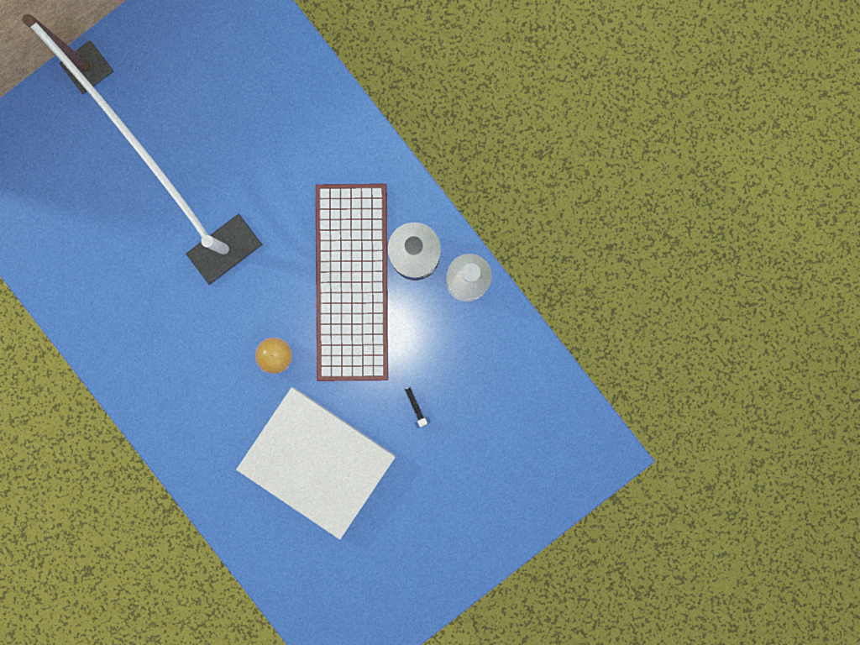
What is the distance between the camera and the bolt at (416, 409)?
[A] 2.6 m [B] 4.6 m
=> [A]
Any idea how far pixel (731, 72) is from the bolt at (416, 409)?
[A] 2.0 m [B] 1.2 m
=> [B]
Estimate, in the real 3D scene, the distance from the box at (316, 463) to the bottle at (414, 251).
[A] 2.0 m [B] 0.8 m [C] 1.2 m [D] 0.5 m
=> [D]
